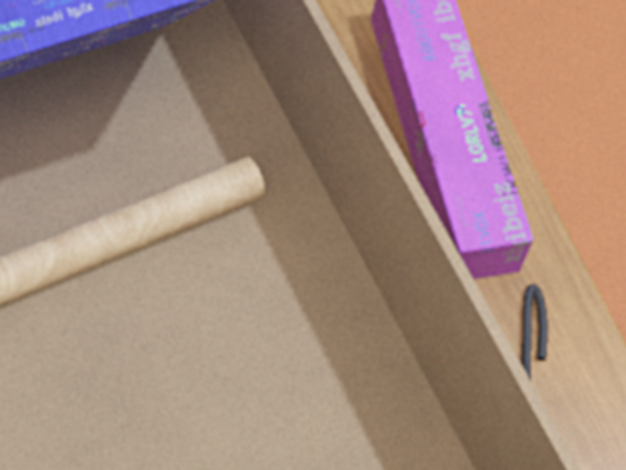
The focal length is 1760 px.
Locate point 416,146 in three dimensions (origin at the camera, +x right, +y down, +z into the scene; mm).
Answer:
(62, -53, 1045)

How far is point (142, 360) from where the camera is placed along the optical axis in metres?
0.977

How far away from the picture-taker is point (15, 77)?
1.058 meters

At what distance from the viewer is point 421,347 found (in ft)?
3.214

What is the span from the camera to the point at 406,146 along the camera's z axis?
1.066 metres

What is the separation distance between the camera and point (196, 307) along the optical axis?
3.267 feet

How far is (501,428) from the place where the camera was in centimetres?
90.6

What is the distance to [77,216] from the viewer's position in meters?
1.016

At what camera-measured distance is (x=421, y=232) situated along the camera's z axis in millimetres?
918

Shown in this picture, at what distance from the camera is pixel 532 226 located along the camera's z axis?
1.048m
